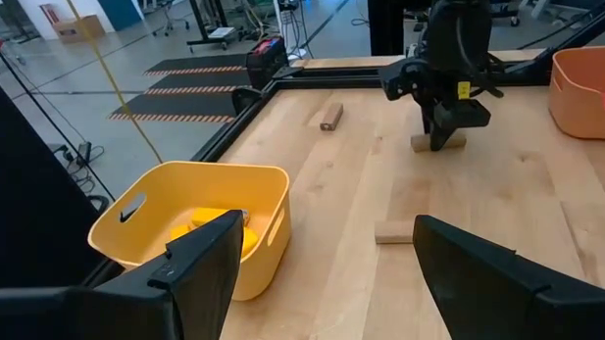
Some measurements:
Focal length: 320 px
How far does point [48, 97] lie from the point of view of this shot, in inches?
about 153.1 in

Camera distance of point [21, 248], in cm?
about 118.1 cm

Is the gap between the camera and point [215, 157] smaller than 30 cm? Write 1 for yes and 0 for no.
0

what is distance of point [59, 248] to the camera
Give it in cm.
about 132.3 cm

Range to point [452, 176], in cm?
about 41.7 cm

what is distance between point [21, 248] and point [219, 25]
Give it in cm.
about 400.7 cm

